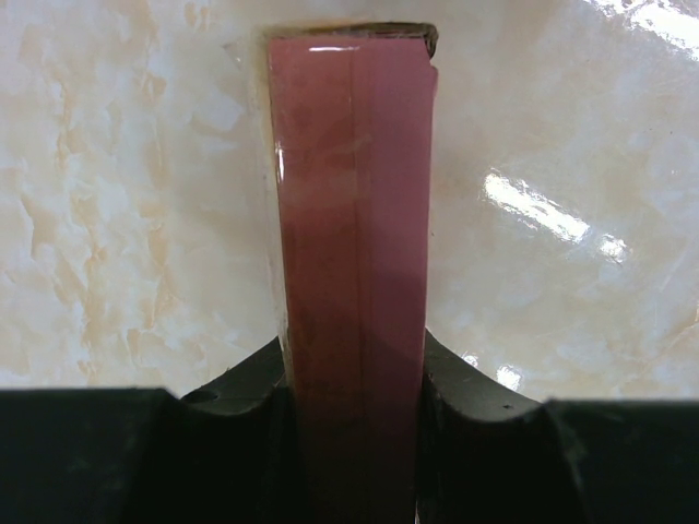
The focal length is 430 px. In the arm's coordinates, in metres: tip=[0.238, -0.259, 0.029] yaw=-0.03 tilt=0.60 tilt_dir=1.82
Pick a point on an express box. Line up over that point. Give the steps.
Express box: pixel (352, 218)
Spot straight below the gripper: (366, 299)
Error right in the image ≈ 0.014 m, after correcting for the viewing angle (in raw pixels, the point is left of the landing spot)
Error up in the image ≈ 0.048 m
Image right, in the arm's axes = (cos(yaw), sin(yaw)) = (cos(-0.03), sin(-0.03)) = (1.000, -0.030)
Image up, in the arm's axes = (-sin(yaw), cos(yaw)) = (0.030, 1.000)
Move = error right × image right + error up × image up = 0.014 × (1.000, -0.030) + 0.048 × (0.030, 1.000) = (0.015, 0.048) m
Goal = tip + move = (0.238, -0.259) + (0.015, 0.048) = (0.253, -0.211) m
Distance to move = √(0.015² + 0.048²) = 0.050 m
Lined up already (within 0.02 m)? 0.050 ≥ 0.02, so no
